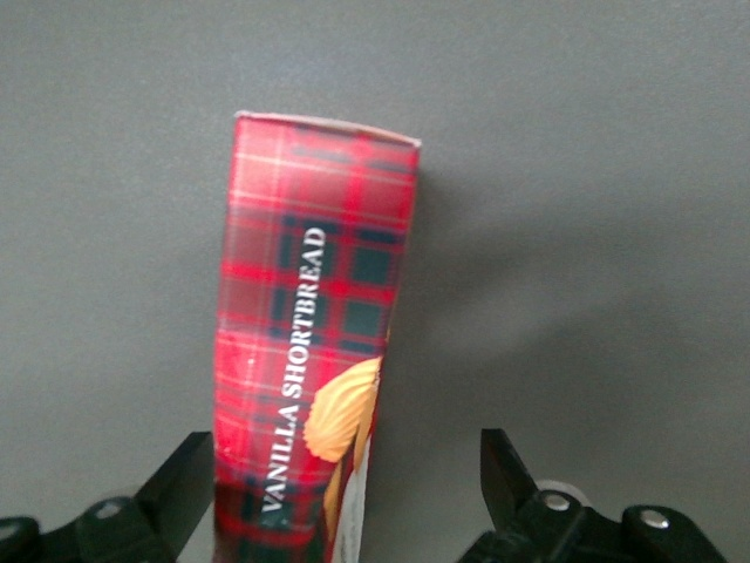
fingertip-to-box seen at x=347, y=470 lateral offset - 0.4 cm to the right.
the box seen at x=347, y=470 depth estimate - 11.2 cm.
